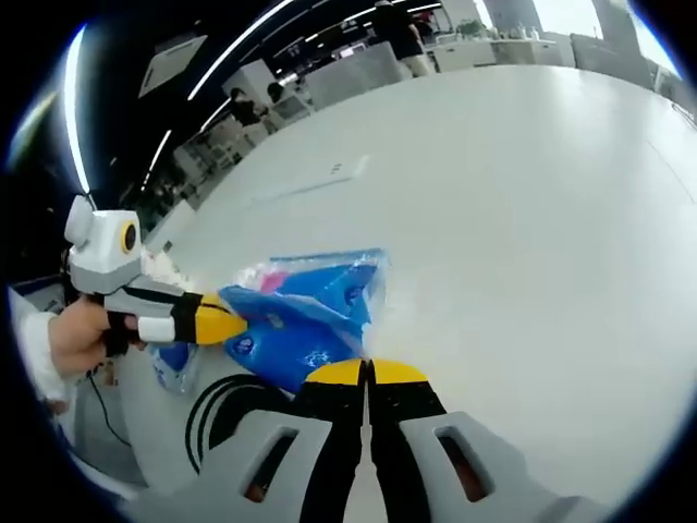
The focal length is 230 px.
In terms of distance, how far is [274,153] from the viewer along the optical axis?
23.54 inches

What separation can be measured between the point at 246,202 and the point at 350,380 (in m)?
0.43

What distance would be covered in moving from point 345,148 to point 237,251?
0.23 m

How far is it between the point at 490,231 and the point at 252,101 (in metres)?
3.89

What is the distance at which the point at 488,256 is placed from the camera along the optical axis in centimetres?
13.1

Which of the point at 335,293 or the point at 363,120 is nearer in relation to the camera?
the point at 335,293

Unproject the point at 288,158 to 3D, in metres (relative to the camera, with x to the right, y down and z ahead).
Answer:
(-0.168, -0.219, 0.476)

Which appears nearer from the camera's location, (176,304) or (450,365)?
(450,365)

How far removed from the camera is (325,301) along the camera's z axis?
0.516 feet

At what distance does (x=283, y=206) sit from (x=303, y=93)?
3.00 m

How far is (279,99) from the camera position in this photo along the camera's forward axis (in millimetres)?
2209

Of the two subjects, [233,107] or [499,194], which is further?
[233,107]

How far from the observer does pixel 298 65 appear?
2629 mm

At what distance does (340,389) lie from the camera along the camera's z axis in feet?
0.25

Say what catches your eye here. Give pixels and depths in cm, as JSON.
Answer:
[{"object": "power strip", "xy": [326, 173], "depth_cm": 31.3}]

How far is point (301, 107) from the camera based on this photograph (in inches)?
92.93

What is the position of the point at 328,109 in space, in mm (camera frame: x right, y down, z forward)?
(-122, -531, 719)

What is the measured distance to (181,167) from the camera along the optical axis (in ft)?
12.29
